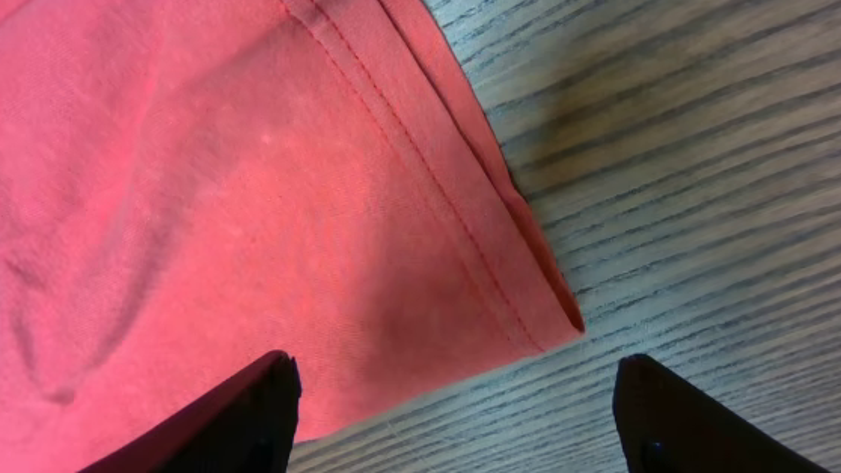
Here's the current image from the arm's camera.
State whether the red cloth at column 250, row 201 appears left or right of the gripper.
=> left
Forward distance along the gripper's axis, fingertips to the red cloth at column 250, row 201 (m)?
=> ~0.062 meters
